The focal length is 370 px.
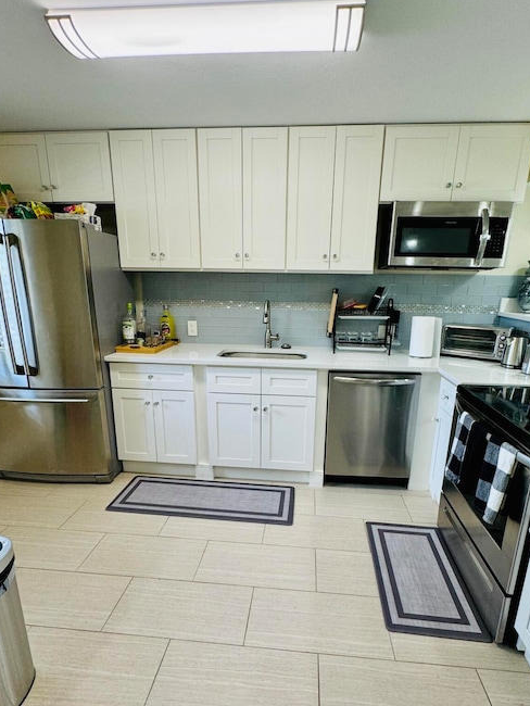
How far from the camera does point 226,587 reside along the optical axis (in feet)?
5.62

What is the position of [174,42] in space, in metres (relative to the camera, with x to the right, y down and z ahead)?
(-0.37, -1.26, 1.61)

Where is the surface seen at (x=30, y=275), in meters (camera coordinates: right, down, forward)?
(-1.46, -0.47, 2.37)

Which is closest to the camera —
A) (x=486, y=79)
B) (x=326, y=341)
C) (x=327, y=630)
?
(x=327, y=630)

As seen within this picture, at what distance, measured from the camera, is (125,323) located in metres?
2.82

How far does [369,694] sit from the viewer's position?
1231 mm

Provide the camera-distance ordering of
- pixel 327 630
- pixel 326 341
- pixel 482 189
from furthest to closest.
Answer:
pixel 326 341 → pixel 482 189 → pixel 327 630

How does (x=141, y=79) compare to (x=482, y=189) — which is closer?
(x=141, y=79)

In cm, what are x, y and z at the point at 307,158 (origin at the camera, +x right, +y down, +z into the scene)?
(29, -129, 255)

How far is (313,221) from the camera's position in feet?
8.55

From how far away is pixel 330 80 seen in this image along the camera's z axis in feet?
6.48

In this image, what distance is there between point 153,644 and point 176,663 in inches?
5.3

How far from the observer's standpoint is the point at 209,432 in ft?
8.70

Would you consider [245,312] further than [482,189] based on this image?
Yes

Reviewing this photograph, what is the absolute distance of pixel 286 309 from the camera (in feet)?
9.96

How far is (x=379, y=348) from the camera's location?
110 inches

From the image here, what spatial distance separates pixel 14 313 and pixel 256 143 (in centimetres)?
194

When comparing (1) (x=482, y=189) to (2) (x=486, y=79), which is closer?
(2) (x=486, y=79)

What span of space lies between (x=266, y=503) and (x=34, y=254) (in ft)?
7.12

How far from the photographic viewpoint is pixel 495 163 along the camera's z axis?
2409mm

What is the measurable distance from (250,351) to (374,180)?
1.48 meters

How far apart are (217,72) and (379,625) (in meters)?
2.70

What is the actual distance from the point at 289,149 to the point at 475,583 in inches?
108
